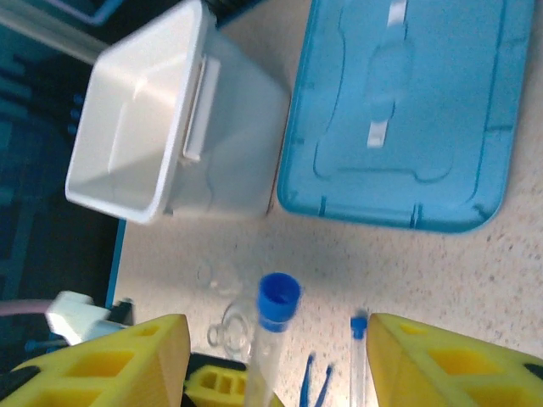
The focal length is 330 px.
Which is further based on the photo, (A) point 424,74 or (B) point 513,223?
(A) point 424,74

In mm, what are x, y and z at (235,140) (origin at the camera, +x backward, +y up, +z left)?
(-381, 76, 43)

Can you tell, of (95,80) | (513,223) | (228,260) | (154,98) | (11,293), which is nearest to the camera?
(513,223)

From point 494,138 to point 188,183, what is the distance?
280mm

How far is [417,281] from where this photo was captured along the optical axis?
30.3 centimetres

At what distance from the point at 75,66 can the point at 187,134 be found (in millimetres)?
640

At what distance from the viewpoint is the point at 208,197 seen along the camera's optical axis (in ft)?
1.193

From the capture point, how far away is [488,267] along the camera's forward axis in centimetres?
26.7

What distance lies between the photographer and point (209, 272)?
1.685 feet

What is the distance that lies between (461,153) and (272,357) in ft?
0.831

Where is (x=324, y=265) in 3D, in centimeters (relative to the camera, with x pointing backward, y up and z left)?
(-37.4, -6.6, -5.8)

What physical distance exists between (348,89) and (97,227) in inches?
25.97

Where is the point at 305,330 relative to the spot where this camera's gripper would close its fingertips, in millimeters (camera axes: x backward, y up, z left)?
(-283, -105, -36)

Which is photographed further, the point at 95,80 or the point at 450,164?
the point at 95,80

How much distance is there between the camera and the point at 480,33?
0.298 metres

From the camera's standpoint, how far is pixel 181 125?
1.018 ft

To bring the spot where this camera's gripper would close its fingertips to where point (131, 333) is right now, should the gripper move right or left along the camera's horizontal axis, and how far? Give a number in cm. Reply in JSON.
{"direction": "left", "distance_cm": 3.4}

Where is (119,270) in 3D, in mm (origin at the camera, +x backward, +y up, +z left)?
(-736, -141, 342)

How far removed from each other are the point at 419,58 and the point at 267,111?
0.178 meters

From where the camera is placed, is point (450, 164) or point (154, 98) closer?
point (450, 164)

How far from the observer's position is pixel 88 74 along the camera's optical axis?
0.771 metres

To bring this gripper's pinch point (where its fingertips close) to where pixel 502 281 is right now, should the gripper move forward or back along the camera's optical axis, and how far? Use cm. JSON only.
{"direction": "forward", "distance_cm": 16.6}

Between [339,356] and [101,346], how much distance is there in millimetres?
316

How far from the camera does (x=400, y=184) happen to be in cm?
32.5

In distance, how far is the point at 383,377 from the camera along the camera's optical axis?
0.265 feet

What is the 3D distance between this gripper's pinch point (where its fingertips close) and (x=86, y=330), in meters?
0.124

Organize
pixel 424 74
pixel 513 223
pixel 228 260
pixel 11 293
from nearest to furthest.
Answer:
pixel 513 223 → pixel 424 74 → pixel 228 260 → pixel 11 293
